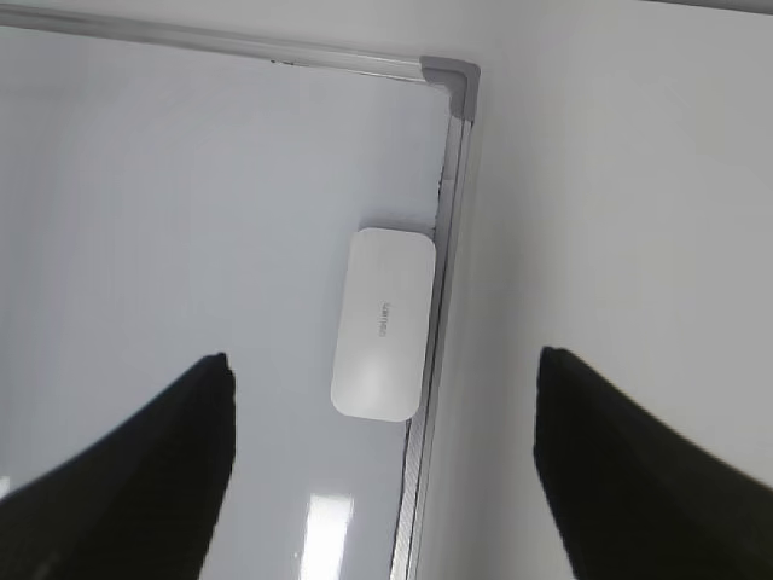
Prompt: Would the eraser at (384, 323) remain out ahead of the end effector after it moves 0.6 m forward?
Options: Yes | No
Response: No

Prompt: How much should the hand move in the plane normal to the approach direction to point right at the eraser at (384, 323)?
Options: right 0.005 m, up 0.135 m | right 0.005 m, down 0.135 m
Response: right 0.005 m, down 0.135 m

